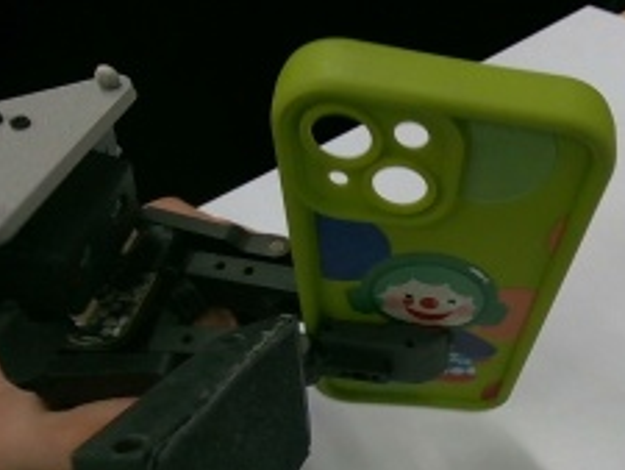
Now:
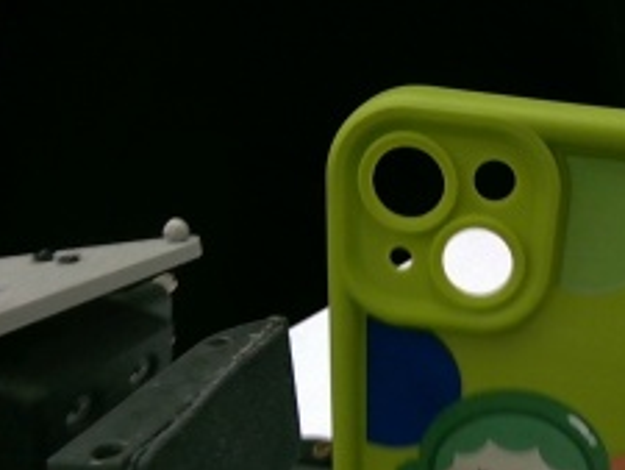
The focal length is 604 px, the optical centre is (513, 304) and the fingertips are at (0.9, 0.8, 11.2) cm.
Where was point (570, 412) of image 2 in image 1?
[471, 265]
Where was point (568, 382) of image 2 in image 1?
[469, 250]
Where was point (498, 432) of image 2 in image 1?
[419, 274]
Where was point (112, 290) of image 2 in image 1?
[79, 160]
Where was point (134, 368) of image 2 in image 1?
[112, 208]
